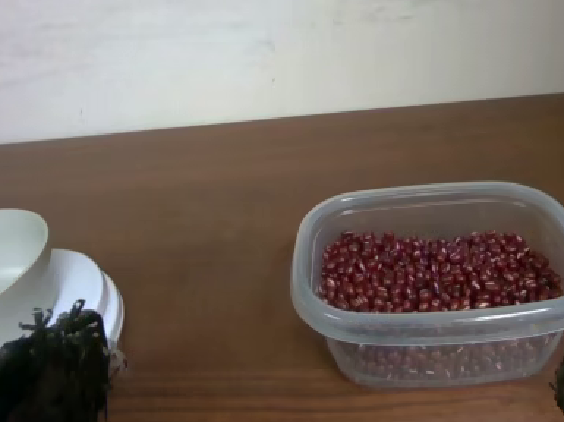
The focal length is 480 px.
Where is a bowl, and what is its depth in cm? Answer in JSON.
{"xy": [465, 348], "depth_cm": 23.6}
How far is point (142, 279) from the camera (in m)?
0.375
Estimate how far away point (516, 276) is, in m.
0.272
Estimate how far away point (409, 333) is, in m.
0.219
